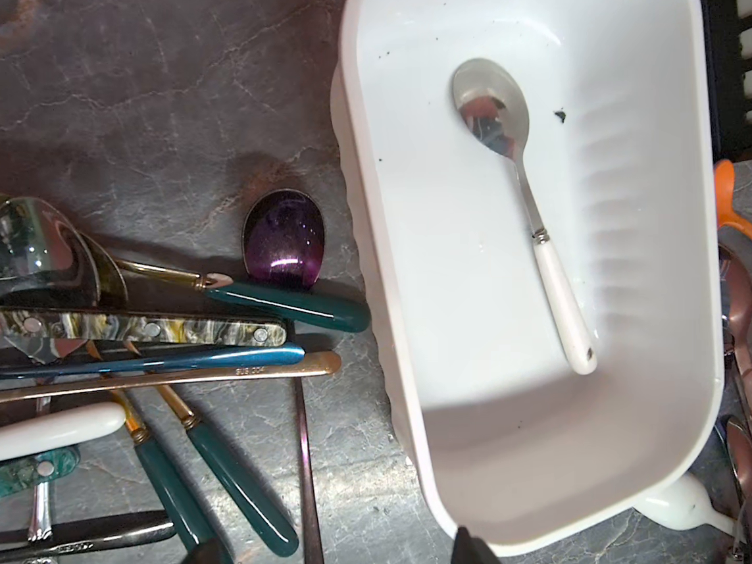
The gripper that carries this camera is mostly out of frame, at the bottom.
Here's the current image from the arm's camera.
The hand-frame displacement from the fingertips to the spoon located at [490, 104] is 7.8 cm to the right, 7.4 cm up and 18.8 cm forward.
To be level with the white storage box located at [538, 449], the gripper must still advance 13.3 cm.
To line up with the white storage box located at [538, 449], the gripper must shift right.
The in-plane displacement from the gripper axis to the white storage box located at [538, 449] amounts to 11.6 cm to the right and 9.5 cm down.
